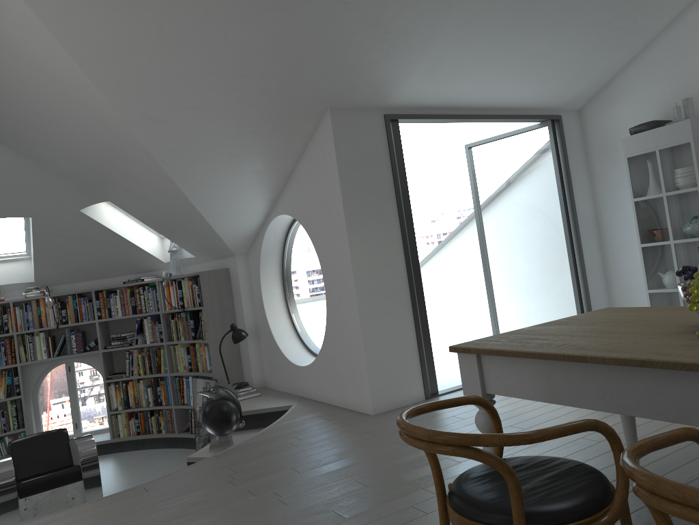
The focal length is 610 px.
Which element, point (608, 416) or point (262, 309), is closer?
point (608, 416)

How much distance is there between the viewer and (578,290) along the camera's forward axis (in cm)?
609

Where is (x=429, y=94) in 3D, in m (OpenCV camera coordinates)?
(0.68, -1.27, 5.15)

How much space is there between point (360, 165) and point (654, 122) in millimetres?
2654

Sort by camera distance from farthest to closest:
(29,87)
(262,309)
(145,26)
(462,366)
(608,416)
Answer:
(262,309) > (29,87) > (608,416) > (145,26) > (462,366)

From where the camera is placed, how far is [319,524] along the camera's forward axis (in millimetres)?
2846

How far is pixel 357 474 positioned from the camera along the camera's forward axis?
11.3 ft

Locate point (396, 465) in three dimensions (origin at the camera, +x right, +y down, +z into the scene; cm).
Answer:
(27, 128, 352)

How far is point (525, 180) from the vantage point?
26661 mm

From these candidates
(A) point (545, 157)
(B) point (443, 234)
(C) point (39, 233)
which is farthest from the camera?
(A) point (545, 157)

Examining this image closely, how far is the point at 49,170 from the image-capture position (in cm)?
611

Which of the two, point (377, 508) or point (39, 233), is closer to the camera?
point (377, 508)

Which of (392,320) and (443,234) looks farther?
(443,234)

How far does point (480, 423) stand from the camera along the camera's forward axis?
2.41m

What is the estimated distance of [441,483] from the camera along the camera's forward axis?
1.83 meters

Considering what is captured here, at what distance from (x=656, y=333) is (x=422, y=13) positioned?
2.91m

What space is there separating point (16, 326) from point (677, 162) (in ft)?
79.4

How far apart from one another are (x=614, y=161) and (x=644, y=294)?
1353mm

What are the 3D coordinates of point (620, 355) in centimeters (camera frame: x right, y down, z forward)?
(82, 33, 182)

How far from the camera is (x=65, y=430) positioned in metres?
5.93

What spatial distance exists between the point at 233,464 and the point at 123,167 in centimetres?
267

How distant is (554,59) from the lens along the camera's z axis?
17.4 feet

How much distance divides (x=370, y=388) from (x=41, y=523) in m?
2.37
